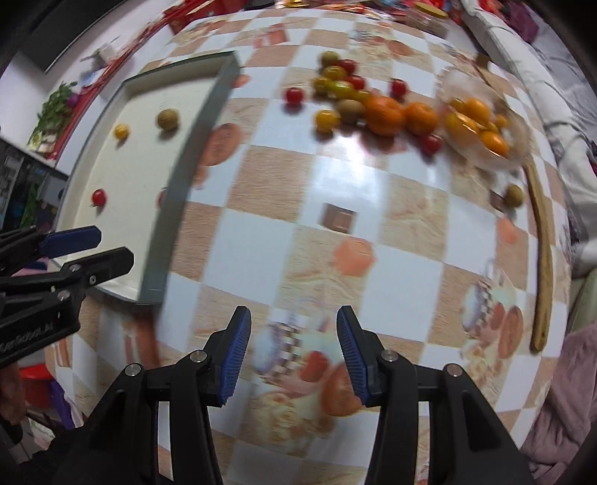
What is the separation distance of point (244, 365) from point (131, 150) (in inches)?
10.95

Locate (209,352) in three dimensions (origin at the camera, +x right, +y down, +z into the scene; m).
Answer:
(-0.033, 0.038, 0.080)

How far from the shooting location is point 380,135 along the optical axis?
188 mm

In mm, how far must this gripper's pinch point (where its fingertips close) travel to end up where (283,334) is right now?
47

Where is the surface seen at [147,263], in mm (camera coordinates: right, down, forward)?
(-114, 6, 153)

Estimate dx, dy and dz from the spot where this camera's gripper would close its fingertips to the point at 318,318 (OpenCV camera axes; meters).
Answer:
(0.018, 0.011, 0.039)

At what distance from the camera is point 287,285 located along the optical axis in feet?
0.573

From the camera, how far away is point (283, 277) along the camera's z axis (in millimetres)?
176

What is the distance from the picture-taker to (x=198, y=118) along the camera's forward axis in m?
0.176

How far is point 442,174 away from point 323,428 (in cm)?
25.3

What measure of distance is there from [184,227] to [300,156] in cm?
12.4

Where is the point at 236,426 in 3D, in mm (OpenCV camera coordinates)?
(-51, 154, 159)

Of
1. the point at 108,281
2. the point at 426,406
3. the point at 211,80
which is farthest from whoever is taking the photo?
the point at 211,80

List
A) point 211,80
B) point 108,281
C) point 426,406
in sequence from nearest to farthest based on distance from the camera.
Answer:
1. point 426,406
2. point 108,281
3. point 211,80

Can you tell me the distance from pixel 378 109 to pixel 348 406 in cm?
25.1

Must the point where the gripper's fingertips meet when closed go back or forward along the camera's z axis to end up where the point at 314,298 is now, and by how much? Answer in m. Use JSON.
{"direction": "forward", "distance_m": 0.042}

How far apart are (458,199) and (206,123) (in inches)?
10.07

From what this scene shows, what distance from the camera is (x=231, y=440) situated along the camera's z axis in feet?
0.513

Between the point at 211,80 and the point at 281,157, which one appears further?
the point at 211,80

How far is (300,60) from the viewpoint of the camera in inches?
8.53

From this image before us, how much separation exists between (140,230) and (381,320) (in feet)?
0.779

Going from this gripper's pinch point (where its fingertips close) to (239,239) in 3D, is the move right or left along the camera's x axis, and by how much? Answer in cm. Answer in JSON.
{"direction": "left", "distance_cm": 4.5}

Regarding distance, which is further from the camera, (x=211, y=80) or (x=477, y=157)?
(x=211, y=80)

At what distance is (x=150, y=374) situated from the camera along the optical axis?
6.6 cm

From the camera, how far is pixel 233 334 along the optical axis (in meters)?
0.094

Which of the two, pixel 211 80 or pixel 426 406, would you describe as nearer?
pixel 426 406

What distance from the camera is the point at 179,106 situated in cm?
21.7
